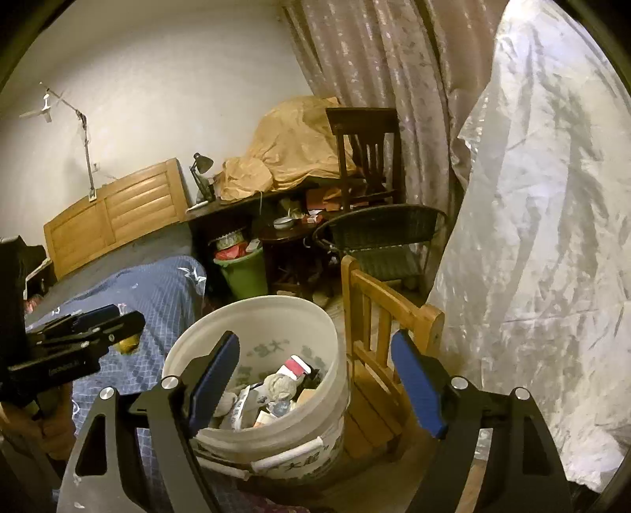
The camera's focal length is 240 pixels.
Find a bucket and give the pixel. (252, 316)
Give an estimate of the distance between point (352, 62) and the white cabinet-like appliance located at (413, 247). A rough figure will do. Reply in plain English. There isn't a white cabinet-like appliance in this view.
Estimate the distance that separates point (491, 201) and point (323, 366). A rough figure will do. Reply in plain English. The real-world distance between point (491, 201) and point (323, 366) is approximately 37 cm.
